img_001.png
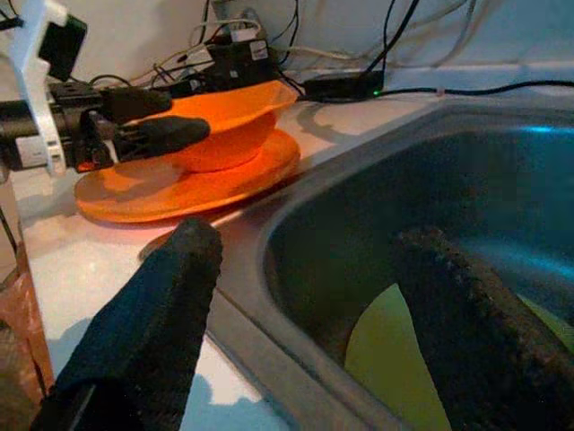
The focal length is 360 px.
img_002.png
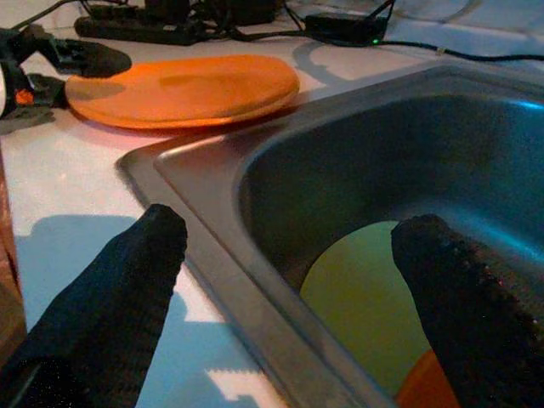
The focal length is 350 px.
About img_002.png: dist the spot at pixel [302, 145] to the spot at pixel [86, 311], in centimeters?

26.9 cm.

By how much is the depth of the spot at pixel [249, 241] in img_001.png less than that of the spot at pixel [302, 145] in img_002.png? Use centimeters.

4.3 cm.

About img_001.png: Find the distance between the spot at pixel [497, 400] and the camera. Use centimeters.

6.1 cm.

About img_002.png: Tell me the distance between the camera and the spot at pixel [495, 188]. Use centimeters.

39.7 cm.

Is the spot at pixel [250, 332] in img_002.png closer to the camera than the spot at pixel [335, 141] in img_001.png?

Yes.

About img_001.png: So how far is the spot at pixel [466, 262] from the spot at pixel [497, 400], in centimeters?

2.6 cm.

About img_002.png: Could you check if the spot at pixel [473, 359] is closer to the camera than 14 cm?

Yes.

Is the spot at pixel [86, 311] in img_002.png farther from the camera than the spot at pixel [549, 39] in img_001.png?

No.

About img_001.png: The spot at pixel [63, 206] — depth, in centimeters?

39.5 cm.

